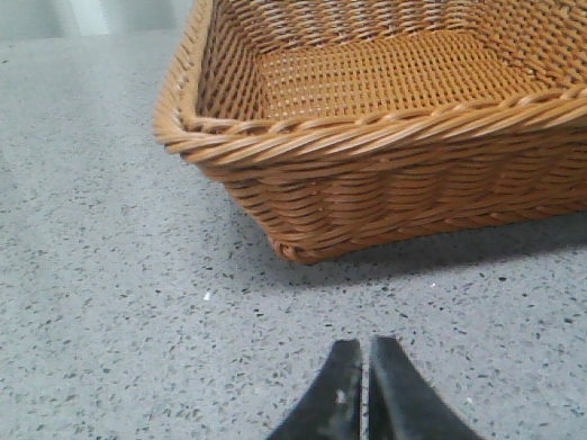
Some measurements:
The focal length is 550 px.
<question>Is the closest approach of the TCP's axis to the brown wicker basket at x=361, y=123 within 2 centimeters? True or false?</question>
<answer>False</answer>
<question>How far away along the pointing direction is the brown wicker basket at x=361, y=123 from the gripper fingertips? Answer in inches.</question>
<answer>3.0</answer>
